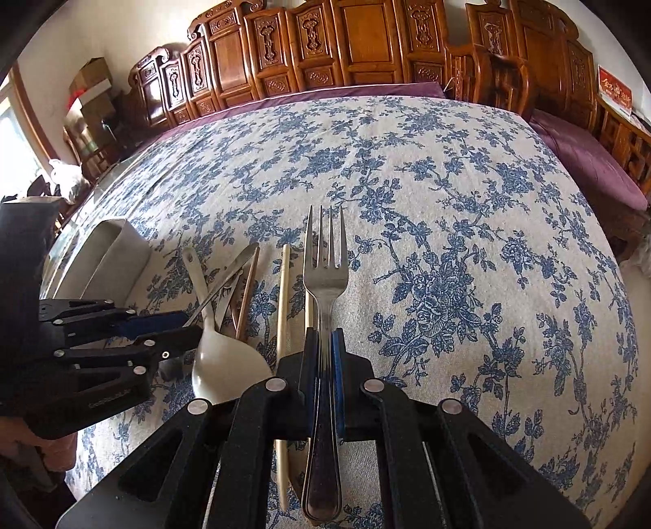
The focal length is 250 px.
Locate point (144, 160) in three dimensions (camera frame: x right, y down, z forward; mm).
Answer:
(-521, -333, 534)

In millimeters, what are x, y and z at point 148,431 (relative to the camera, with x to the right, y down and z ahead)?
(-139, 124, 132)

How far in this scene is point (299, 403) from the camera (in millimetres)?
75

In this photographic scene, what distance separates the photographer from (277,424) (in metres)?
0.067

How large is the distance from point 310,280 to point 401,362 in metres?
0.074

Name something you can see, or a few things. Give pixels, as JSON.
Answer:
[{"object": "steel fork", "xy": [326, 261]}]

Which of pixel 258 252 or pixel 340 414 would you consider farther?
pixel 258 252

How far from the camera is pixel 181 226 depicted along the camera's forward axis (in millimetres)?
267

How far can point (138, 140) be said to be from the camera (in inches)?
50.93

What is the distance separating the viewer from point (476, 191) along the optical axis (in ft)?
0.678

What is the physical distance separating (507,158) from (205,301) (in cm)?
38.0

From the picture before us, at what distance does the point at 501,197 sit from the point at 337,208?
16.9 cm

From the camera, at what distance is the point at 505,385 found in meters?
0.113

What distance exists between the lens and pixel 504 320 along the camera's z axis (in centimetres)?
13.6

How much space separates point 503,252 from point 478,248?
0.024m

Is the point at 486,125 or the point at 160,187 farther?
the point at 160,187

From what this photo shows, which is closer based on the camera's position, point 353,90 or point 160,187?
point 160,187

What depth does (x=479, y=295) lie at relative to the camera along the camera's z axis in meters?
0.150
